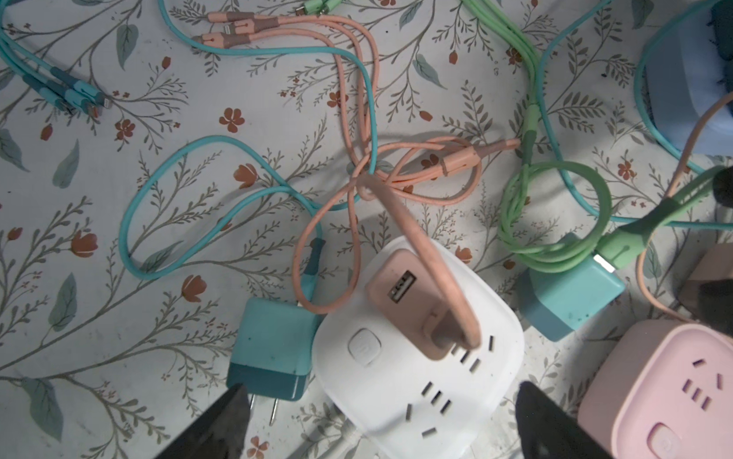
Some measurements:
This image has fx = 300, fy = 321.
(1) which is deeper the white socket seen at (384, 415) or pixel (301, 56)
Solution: pixel (301, 56)
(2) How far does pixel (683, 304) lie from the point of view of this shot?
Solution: 190 mm
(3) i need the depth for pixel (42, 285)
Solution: 192 mm
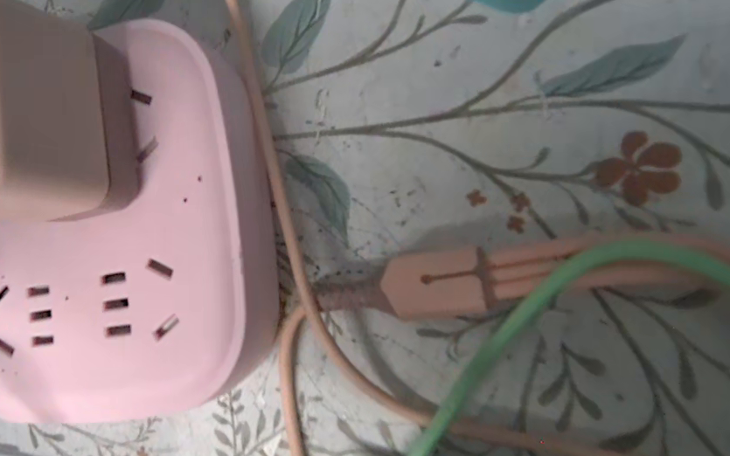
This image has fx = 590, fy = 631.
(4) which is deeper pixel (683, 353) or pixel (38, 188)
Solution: pixel (683, 353)
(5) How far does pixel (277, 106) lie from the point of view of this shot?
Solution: 168 mm
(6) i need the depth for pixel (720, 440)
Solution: 149 mm
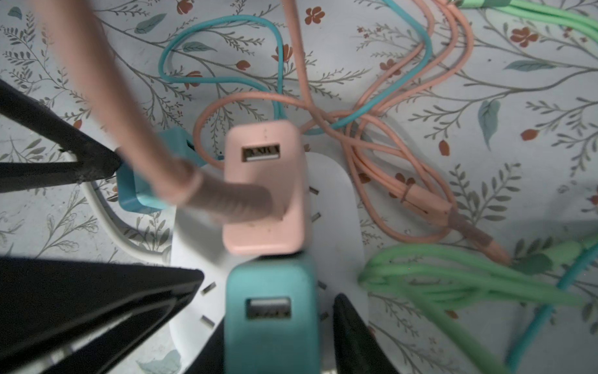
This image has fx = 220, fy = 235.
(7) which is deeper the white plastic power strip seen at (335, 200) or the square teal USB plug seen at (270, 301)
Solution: the white plastic power strip
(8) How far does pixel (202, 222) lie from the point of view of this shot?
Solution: 114 mm
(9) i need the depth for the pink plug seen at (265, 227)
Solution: 64 mm
